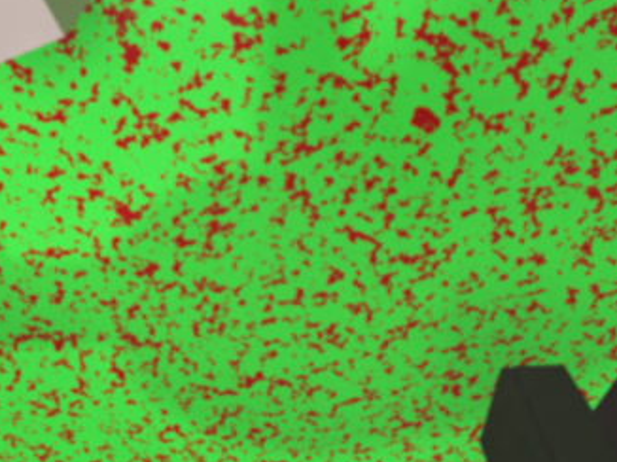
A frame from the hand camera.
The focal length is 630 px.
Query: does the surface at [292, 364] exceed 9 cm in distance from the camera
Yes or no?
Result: Yes.
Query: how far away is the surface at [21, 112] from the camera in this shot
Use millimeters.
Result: Approx. 118 mm.
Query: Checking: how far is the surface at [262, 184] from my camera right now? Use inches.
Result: Approx. 5.2 in.
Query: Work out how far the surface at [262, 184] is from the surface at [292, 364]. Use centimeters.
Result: Approx. 5.6 cm.
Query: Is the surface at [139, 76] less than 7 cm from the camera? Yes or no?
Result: No.
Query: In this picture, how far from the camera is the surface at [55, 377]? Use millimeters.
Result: Approx. 164 mm.
